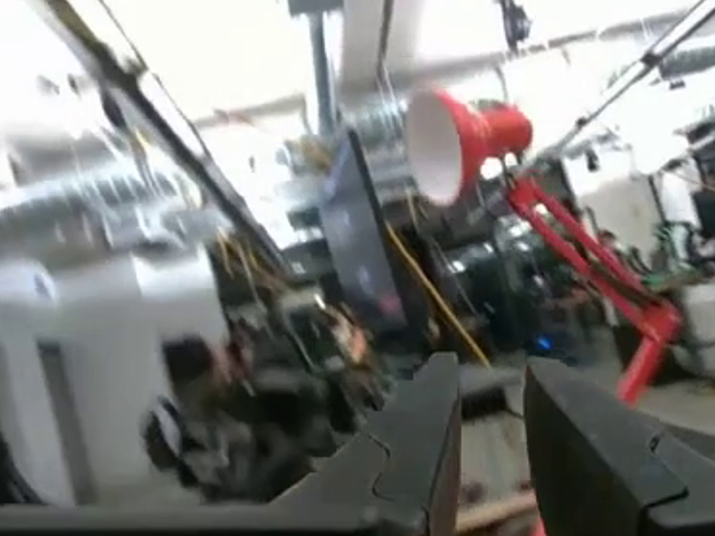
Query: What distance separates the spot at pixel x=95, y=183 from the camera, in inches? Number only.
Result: 184.9
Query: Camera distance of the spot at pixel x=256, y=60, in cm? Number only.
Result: 417.7
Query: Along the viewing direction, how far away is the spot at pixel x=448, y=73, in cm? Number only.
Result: 462.2
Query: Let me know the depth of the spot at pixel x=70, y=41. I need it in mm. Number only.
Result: 3379
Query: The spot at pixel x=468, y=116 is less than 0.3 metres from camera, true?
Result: Nope
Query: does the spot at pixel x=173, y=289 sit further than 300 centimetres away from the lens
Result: Yep
